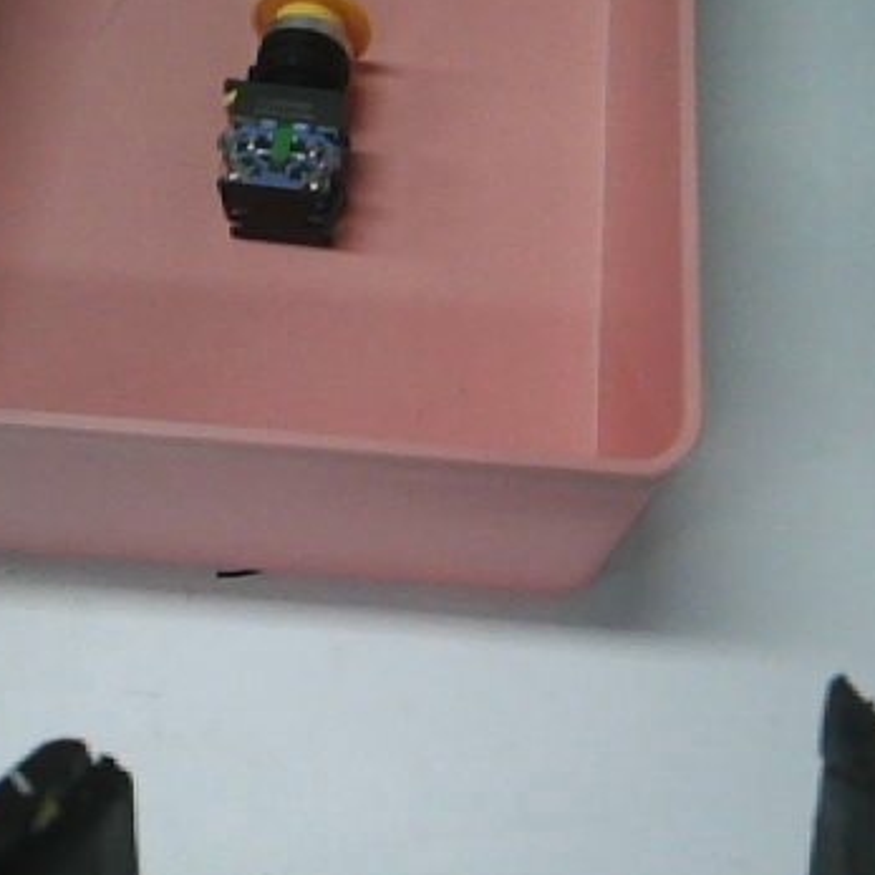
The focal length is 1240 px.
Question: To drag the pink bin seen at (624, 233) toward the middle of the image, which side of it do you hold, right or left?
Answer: Left

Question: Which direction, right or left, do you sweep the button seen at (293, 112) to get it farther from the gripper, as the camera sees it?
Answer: Left

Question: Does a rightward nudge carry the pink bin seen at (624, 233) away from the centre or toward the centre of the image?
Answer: Away from the centre

